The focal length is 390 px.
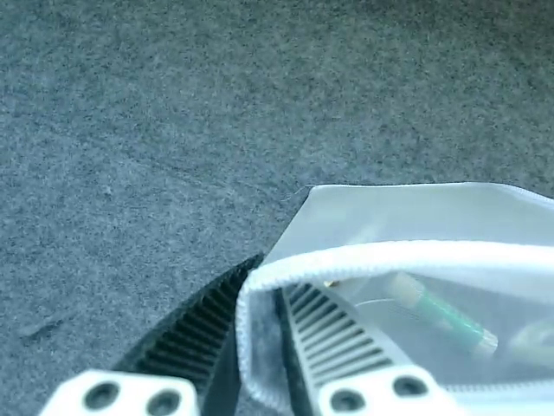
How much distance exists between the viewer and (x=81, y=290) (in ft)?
0.891

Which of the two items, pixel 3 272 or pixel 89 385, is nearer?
pixel 89 385

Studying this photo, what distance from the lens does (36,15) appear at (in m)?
0.295

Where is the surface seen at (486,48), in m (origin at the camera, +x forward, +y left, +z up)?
(0.299, -0.159, 0.120)

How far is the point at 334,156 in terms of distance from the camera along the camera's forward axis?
0.287 m

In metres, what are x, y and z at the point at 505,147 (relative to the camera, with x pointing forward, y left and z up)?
(0.290, -0.168, 0.044)

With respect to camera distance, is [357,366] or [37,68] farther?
[37,68]

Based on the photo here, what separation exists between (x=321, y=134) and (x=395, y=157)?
56 mm

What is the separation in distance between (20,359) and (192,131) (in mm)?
195

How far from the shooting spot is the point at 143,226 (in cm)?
27.8

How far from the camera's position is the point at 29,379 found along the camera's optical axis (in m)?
0.264

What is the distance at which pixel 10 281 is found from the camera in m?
0.271

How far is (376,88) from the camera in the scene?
293 millimetres

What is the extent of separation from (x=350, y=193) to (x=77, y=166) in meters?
0.196

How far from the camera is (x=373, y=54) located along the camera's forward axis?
0.974ft

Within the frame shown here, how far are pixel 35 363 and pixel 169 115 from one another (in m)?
0.194

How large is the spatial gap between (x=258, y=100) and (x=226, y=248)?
0.363 feet

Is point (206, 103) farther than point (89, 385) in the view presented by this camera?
Yes

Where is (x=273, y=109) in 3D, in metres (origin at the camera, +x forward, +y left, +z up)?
(0.290, 0.004, 0.072)

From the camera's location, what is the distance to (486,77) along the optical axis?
0.297 meters

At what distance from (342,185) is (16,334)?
0.248 metres
